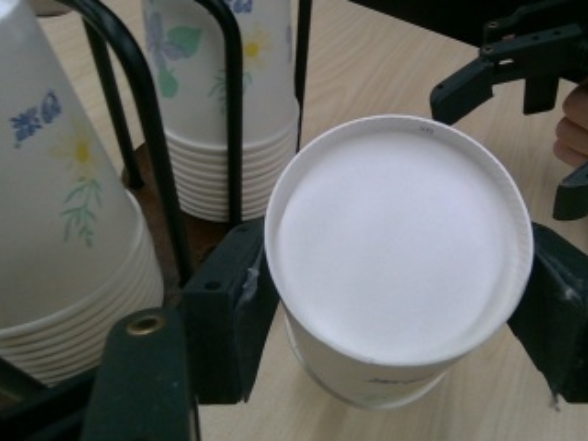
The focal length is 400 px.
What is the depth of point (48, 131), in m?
0.10
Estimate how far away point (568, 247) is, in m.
0.08
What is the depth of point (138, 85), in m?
0.11
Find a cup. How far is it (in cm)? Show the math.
Position in the image: (399, 234)
Endpoints: (301, 153), (475, 348)
Apparent span = sqrt((475 - 301)**2 + (348 - 153)**2) = 261 px
Actual span ~ 5.1 cm
Distance from the camera = focal length * actual span / apparent span = 400 * 5.1 / 261 = 7.8 cm
